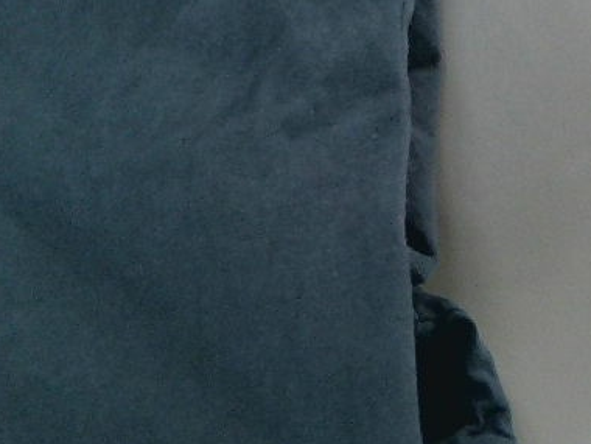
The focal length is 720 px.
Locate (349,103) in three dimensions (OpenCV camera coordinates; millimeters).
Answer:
(18, -39, 234)

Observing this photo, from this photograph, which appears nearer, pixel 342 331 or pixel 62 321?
pixel 342 331

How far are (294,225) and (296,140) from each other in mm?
29

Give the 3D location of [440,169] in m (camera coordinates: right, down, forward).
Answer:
(0.052, -0.019, 0.253)

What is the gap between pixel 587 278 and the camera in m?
0.239

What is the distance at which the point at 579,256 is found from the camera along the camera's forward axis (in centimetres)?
24.1

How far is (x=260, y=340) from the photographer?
21.8 centimetres

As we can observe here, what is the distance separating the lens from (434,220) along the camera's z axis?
0.246 metres

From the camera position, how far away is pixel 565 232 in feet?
0.795

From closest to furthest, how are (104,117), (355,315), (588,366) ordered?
1. (355,315)
2. (588,366)
3. (104,117)

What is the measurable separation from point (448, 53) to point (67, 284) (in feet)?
0.506

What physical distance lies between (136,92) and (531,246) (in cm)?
14.9

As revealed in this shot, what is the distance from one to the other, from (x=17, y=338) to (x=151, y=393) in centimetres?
5.2

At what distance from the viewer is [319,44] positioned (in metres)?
0.238

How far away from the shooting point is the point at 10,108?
27.4 centimetres

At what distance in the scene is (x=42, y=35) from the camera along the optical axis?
281mm

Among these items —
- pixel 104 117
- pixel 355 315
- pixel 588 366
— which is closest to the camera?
pixel 355 315

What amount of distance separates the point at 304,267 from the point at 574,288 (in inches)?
3.79

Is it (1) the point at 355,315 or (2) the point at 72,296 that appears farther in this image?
(2) the point at 72,296

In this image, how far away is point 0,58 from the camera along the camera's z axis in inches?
11.11

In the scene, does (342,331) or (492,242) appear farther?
(492,242)

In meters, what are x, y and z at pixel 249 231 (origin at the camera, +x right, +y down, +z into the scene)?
(-0.014, 0.003, 0.227)

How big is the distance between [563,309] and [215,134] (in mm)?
132
